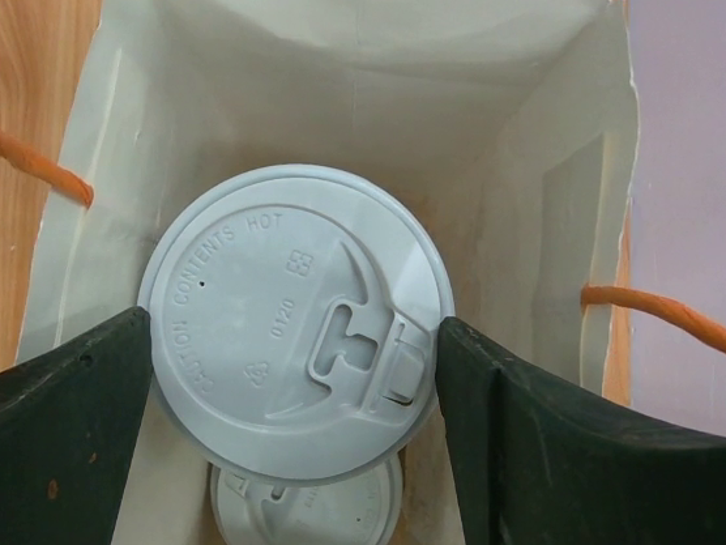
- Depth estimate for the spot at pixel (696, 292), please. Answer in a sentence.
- The distance from the camera to the spot at pixel (696, 292) is 65.9 cm.
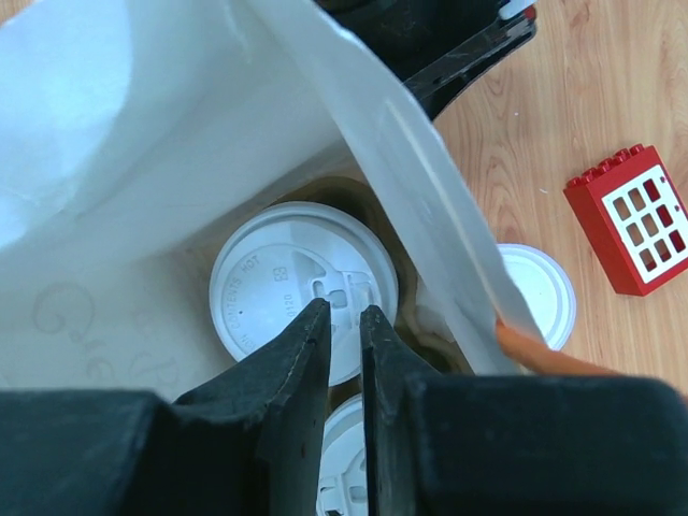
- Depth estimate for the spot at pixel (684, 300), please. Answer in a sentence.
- The distance from the camera to the spot at pixel (684, 300) is 37.2 cm.
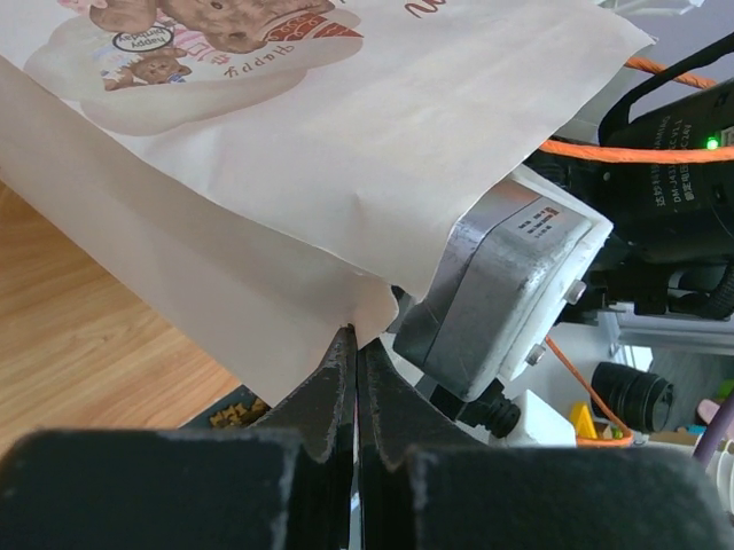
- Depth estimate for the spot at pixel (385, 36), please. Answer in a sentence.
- The distance from the camera to the spot at pixel (385, 36) is 17.3 cm.
